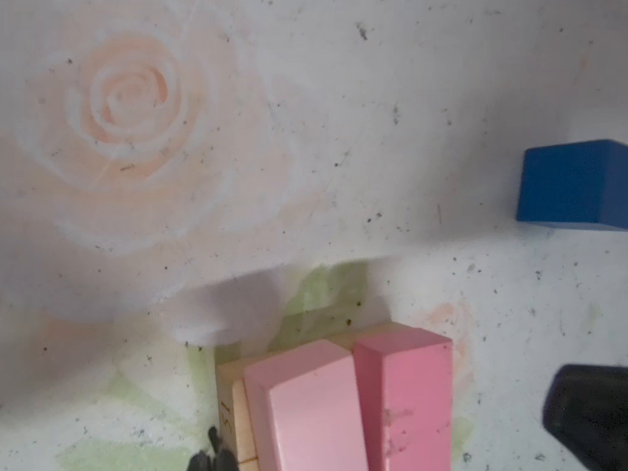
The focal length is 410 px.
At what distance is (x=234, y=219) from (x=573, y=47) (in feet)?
0.60

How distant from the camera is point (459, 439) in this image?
0.20 metres

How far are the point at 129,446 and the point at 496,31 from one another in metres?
0.20

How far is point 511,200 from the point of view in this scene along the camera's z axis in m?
0.21

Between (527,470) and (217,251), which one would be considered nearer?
(217,251)

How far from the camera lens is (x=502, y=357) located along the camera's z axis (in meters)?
0.21

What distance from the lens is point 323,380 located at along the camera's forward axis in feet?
0.39

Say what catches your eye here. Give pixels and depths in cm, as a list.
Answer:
- small blue block (580, 185): 18.9 cm
- light pink brick (308, 457): 11.7 cm

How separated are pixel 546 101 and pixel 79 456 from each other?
0.757 ft

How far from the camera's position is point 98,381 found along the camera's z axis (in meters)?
0.11

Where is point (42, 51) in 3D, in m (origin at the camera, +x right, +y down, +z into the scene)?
(-0.073, -0.047, 0.097)

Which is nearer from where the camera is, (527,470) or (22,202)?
(22,202)

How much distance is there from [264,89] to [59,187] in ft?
0.23

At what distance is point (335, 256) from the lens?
155 millimetres

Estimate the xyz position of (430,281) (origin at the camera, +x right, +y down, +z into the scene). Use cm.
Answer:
(4.4, 1.8, 18.2)

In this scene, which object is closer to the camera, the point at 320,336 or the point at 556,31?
the point at 320,336

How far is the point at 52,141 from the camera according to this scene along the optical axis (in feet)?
0.33

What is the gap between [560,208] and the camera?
193mm
